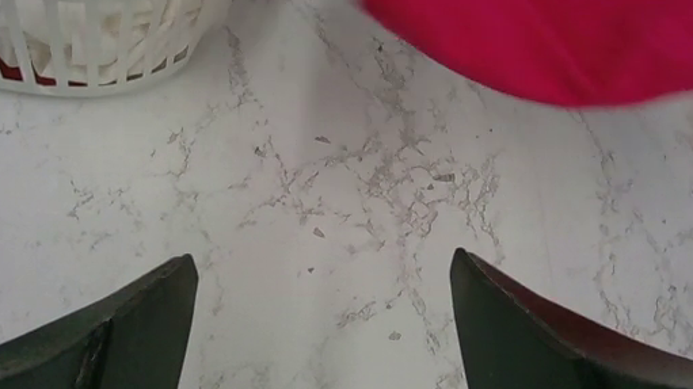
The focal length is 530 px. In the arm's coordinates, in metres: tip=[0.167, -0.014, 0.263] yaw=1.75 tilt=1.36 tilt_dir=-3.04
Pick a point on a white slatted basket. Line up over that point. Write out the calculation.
White slatted basket: pixel (160, 6)
Going straight down, the gripper lands at: (198, 386)
Gap right in the image ≈ -0.063 m
Gap up in the image ≈ 0.215 m
Image right, in the arm's axes = (cos(yaw), sin(yaw)) = (cos(1.75), sin(1.75)) = (-0.178, 0.984)
Image up, in the arm's axes = (-sin(yaw), cos(yaw)) = (-0.984, -0.178)
Move = gap right × image right + gap up × image up = -0.063 × (-0.178, 0.984) + 0.215 × (-0.984, -0.178) = (-0.200, -0.100) m
Target = tip + move = (0.167, -0.014) + (-0.200, -0.100) = (-0.033, -0.114) m
Length of the move = √((-0.200)² + (-0.100)²) = 0.224 m
Lined up already (within 0.02 m)? 0.224 ≥ 0.02, so no
